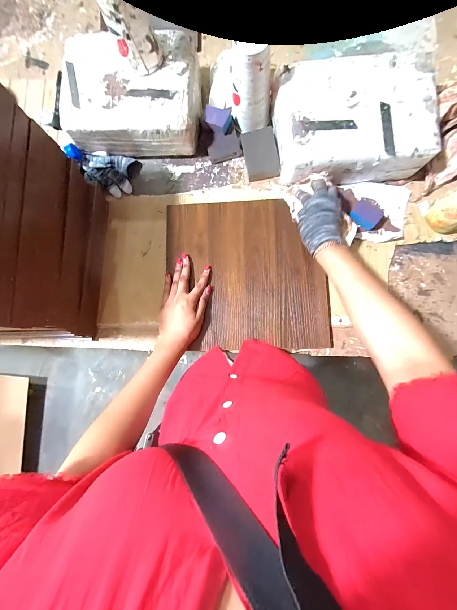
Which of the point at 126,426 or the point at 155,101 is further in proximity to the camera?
the point at 155,101

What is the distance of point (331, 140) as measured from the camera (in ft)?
1.497

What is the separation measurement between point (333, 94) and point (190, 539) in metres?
0.656

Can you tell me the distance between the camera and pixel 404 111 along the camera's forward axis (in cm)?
44.9

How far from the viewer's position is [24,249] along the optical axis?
0.365 metres

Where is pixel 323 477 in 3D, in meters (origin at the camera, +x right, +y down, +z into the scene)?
(0.068, 0.123, 0.179)

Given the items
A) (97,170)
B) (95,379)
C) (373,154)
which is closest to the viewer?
(373,154)

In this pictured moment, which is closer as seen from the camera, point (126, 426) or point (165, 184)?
point (126, 426)

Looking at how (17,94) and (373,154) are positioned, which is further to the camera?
(17,94)

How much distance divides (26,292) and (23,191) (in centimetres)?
14.8

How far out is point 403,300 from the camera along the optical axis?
1.707 feet

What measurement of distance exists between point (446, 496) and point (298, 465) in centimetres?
9.3

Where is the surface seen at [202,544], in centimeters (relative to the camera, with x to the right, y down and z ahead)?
(-1.7, 15.8, 16.5)

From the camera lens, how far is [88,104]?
0.500 metres

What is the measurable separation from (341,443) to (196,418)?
0.191m

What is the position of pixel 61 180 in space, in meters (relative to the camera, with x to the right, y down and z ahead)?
(-0.296, -0.220, 0.442)

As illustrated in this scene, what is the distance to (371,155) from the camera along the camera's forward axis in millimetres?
458

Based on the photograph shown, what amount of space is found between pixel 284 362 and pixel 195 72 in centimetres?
61.4

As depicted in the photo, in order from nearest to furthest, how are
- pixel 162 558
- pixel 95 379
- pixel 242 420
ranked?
pixel 162 558 < pixel 242 420 < pixel 95 379

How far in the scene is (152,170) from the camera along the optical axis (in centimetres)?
59.0

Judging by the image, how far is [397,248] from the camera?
1.728 ft

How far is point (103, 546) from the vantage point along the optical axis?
0.541ft

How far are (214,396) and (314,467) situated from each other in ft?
0.640
